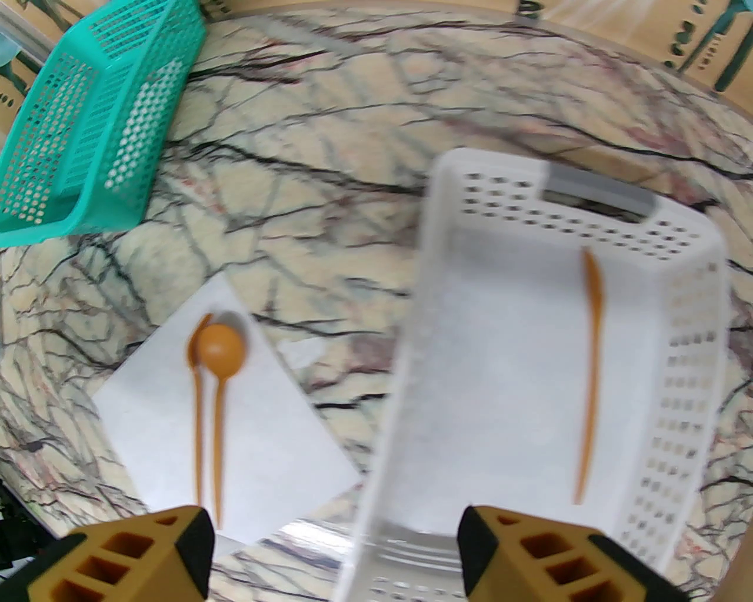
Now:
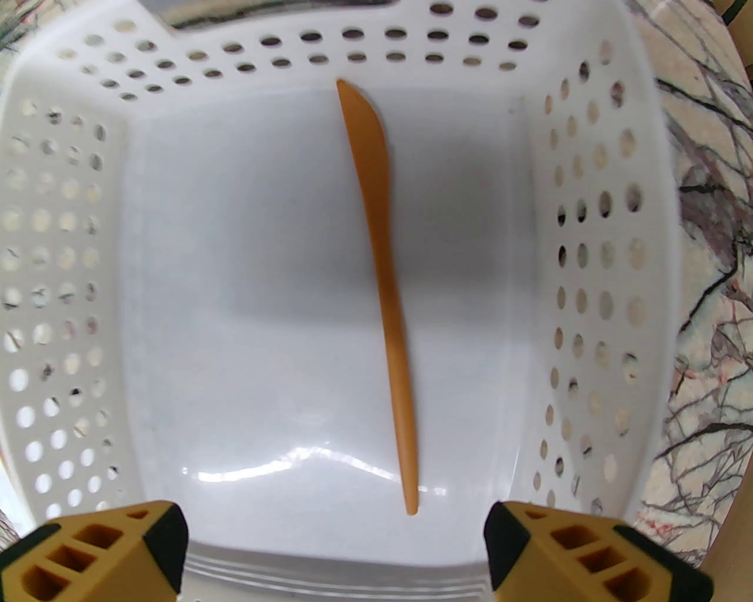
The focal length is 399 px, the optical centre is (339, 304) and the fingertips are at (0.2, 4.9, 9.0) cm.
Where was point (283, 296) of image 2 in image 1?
[540, 363]
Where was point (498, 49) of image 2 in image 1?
[664, 251]
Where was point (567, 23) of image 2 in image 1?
[700, 248]
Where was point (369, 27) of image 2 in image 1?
[621, 231]
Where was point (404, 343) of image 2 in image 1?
[594, 398]
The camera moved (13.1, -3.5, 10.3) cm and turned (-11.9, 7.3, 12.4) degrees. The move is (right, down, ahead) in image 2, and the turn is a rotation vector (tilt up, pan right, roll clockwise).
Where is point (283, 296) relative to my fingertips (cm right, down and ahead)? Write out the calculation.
Match in image 1: (540, 363)
Lens distortion: too large to triangulate
Estimated depth ≈ 16.2 cm
Right of the camera = (x − centre x) × depth / focal length = (283 − 339) × 16.2 / 399 = -2.3 cm
Down from the camera = (y − centre y) × depth / focal length = (296 − 304) × 16.2 / 399 = -0.3 cm
Offset = (right, down, depth) − fingertips = (-2.3, -0.3, 16.2) − (0.2, 4.9, 9.0) = (-2.5, -5.2, 7.2) cm
Would closing now pinch that exact spot? no
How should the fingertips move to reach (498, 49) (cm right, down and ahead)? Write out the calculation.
Match in image 1: (664, 251)
Lens distortion: too large to triangulate
Estimated depth ≈ 11.0 cm
Right of the camera ≈ 5.8 cm
Down from the camera ≈ -9.2 cm
Offset = (right, down, depth) − fingertips = (5.8, -9.2, 11.0) − (0.2, 4.9, 9.0) = (5.6, -14.1, 2.0) cm
Would closing now pinch that exact spot? no
